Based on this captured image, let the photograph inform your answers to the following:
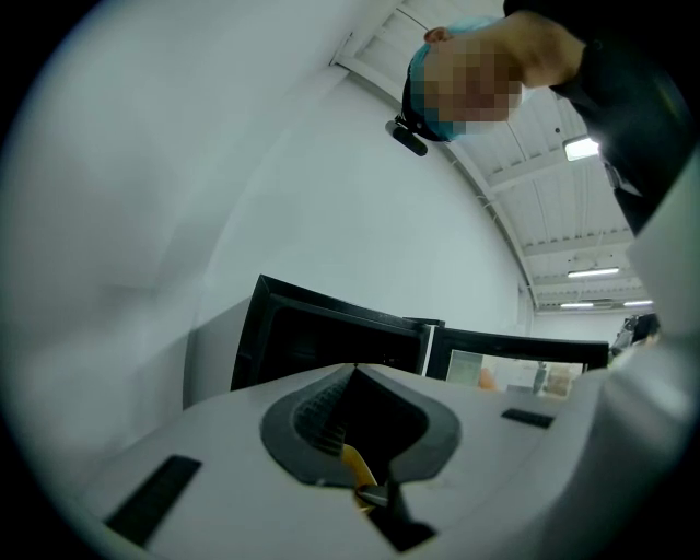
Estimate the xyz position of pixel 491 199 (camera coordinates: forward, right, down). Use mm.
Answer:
(1617, 1795, -1033)

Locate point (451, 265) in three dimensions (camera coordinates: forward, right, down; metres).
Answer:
(1.124, 0.744, -0.110)

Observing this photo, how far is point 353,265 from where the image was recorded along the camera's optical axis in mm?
708

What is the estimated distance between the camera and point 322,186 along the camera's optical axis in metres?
0.663

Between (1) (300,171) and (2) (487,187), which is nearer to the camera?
(1) (300,171)

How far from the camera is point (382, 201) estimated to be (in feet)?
2.740

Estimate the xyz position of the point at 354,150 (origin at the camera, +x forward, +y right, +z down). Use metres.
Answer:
(0.784, 0.018, -0.726)

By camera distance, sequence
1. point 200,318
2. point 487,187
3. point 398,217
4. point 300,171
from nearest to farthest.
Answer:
point 200,318, point 300,171, point 398,217, point 487,187

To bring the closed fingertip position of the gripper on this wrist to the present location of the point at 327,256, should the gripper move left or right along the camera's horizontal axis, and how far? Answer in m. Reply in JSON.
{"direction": "left", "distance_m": 0.104}

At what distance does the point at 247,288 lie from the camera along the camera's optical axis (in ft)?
1.622

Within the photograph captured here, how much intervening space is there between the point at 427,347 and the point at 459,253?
1203mm

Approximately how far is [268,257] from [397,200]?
0.773m

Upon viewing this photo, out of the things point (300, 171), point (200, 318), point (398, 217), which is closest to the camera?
point (200, 318)

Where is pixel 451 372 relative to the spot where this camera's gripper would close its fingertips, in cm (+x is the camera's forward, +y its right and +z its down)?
(18.5, 20.5, 14.5)

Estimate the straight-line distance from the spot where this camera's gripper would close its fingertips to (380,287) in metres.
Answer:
0.671

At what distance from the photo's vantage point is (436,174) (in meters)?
1.206

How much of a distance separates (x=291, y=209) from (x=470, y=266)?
1.506m

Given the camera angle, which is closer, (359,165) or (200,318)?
(200,318)

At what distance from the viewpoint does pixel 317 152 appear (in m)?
0.666

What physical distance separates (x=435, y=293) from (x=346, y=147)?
40.26 inches

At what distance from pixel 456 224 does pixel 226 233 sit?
1.574m

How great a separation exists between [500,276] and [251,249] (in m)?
2.687

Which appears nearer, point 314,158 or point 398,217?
point 314,158

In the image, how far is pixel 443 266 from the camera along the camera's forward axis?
1067mm

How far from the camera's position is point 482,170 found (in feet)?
4.780

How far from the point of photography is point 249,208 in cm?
51.2

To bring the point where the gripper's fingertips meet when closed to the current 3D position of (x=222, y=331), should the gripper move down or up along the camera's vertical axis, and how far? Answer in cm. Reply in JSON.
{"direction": "down", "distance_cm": 11.3}
